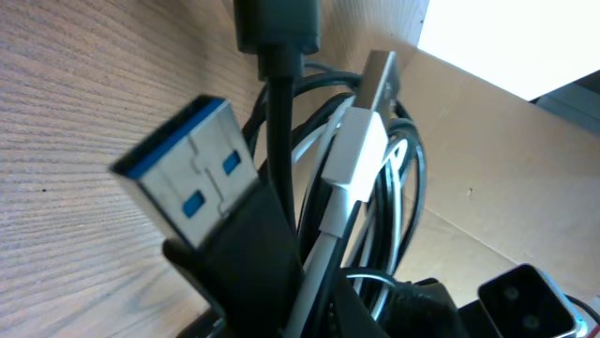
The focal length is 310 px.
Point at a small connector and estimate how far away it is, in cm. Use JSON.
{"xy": [186, 174], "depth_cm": 4.6}
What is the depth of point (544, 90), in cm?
74.6
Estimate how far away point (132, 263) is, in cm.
22.2
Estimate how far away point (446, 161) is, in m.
0.895
